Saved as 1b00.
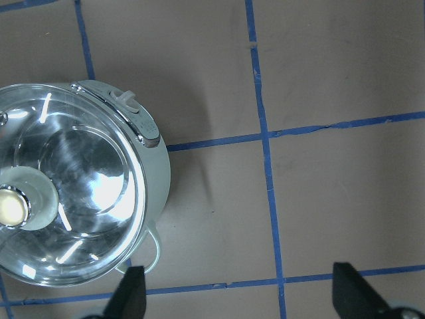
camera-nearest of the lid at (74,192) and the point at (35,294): the lid at (74,192)
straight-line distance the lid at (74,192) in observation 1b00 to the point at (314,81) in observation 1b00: 382 millimetres
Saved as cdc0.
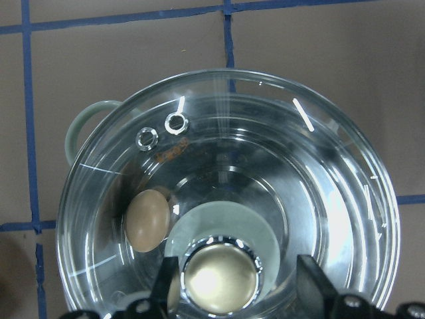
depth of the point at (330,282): 119 millimetres
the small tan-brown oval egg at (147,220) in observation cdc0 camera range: 282 millimetres
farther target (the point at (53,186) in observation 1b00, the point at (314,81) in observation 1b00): the point at (314,81) in observation 1b00
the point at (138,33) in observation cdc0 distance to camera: 363 millimetres
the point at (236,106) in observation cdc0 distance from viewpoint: 231 millimetres
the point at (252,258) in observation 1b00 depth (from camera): 489 millimetres
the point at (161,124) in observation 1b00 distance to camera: 460 millimetres
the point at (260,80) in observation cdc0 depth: 215 millimetres
